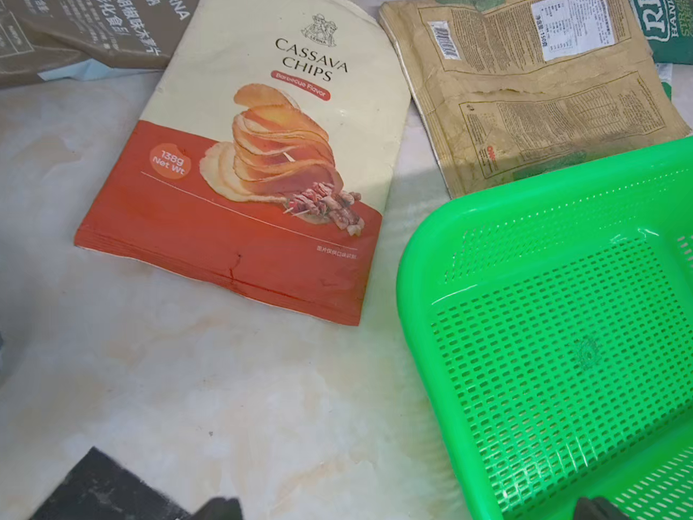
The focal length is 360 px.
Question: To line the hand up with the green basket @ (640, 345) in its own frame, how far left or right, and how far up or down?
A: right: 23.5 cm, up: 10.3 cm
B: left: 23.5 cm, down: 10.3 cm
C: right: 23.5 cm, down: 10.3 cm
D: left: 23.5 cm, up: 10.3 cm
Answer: C

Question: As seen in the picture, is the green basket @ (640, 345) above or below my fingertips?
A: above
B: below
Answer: A

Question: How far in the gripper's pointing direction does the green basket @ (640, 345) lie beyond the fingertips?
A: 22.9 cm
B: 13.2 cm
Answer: A

